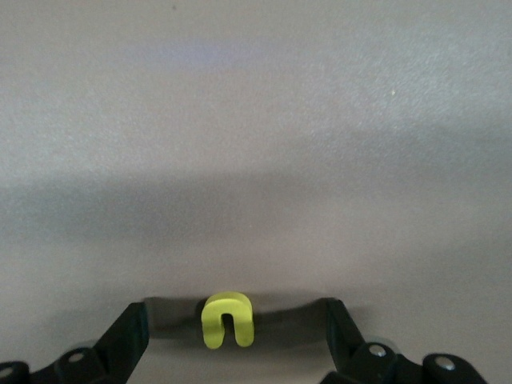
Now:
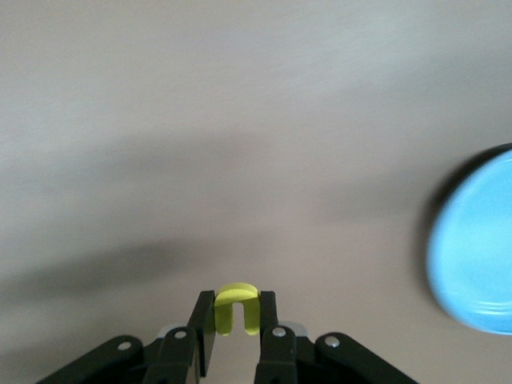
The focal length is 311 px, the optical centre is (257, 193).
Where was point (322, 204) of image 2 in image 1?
out of view
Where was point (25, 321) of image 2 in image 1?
[38, 322]
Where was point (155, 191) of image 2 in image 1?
[356, 68]
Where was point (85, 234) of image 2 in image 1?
[193, 147]
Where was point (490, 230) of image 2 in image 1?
out of view
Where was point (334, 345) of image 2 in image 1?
on the gripper
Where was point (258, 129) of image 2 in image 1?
out of view
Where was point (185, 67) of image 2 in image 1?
out of view
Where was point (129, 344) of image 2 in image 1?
on the gripper
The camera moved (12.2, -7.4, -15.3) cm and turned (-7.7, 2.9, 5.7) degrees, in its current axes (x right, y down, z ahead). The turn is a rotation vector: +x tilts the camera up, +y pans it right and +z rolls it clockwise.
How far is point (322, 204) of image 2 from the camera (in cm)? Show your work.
Same point in image 1: out of view, so can't triangulate
Depth: about 29.0 cm
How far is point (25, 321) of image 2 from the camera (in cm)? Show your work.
Same point in image 1: (38, 322)
Lens distortion: small
Without the rotation = (38, 322) rotated by (7.7, -2.9, -5.7) degrees = (37, 300)
Parallax in y = 300 - 321 = -21 px
Pixels from centre = 300 - 193 = 107 px
Depth = (focal length * move down - pixels from centre * move ahead) / parallax = (311 * (-7.4) - 107 * (-15.3)) / (-21) = (-2301.4 - (-1637.1)) / (-21) = -664.3 / (-21) = 31.6 cm
